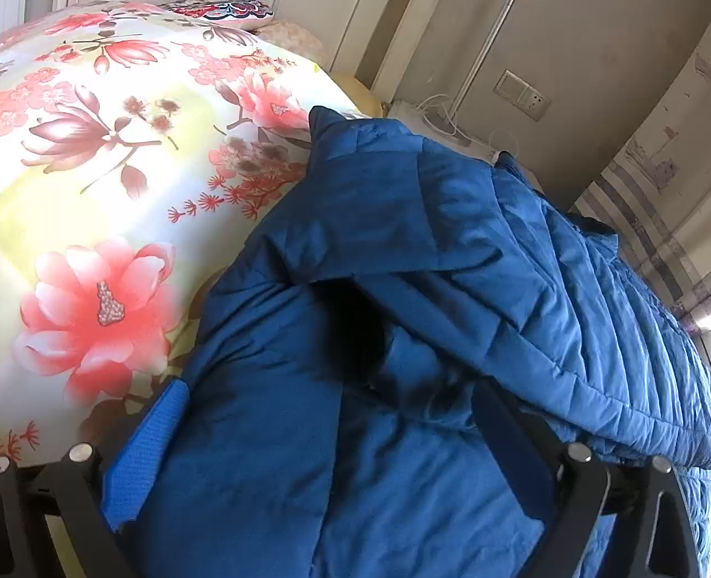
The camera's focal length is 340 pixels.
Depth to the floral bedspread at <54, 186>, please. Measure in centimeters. 10.9 cm
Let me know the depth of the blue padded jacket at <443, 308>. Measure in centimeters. 11.3 cm
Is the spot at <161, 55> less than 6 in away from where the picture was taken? nope
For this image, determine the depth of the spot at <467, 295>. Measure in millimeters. 114 mm
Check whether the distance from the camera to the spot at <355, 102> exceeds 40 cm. yep
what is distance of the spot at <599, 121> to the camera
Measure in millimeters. 792 mm
